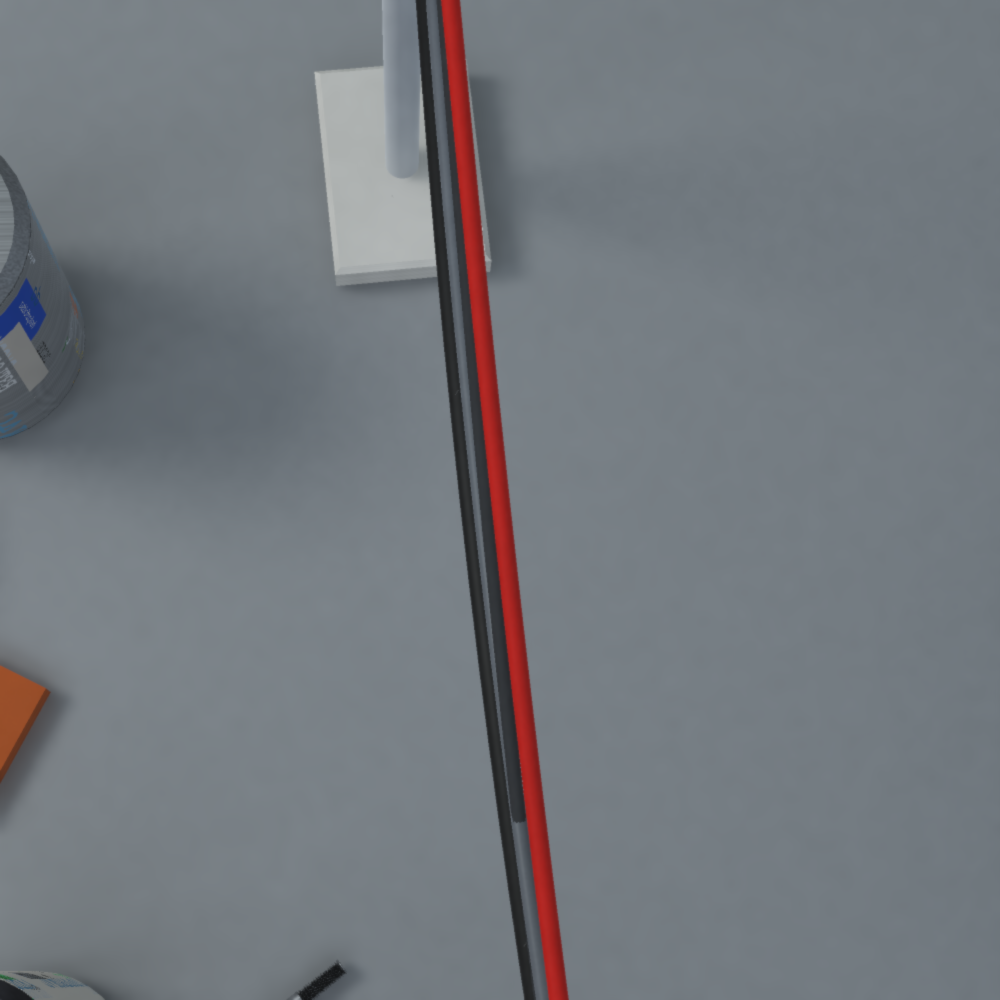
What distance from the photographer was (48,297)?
0.60 m

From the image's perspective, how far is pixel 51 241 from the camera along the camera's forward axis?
0.68 metres

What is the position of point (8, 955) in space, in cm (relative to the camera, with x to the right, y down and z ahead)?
(-16.2, 15.0, 62.0)

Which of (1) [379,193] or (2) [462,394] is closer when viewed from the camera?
(2) [462,394]

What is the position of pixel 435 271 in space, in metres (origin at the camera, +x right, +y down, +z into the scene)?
(-0.023, -0.082, 0.678)

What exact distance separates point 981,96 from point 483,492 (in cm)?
38.0

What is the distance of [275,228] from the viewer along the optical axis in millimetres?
687

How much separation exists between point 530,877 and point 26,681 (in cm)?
27.7

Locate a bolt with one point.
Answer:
[320, 983]

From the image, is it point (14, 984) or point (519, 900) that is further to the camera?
point (14, 984)

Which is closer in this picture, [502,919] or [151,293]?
[502,919]

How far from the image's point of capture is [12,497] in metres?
0.66

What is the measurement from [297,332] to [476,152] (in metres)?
0.09

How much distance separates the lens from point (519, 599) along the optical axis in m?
0.38

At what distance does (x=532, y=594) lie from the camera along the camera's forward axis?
65.9 centimetres

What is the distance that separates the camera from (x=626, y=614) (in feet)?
2.16

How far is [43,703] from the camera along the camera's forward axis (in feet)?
2.10

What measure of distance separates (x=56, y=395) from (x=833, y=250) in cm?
28.6
